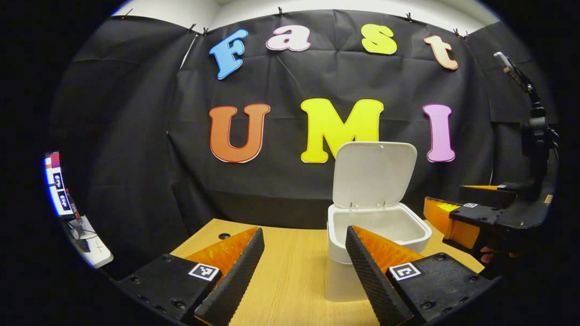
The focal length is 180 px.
(1) When you look at this picture and think about how far things are from the camera, which would you say is nearer, the wooden table at (289, 284) or the point at (284, 153)?
Solution: The wooden table at (289, 284).
(2) What's the distance to the point at (445, 133) from the camera position? A rough figure will do.
Solution: Approx. 512 millimetres.
(3) i need the depth for the white desktop bin at (382, 230)
A rough figure will do.
Solution: Approx. 363 millimetres.
(4) Range to the point at (287, 218)? A rough figure will do.
Solution: Approx. 726 millimetres.
(5) Say the depth of the point at (381, 64). A rough figure will do.
Solution: Approx. 585 millimetres.
(6) Is the point at (165, 135) nearer to the camera than the point at (395, 74), or the other way round?
Solution: The point at (395, 74).
(7) What depth would a depth sensor at the camera report for the point at (281, 140)? A rough figure will do.
Solution: Approx. 703 millimetres.
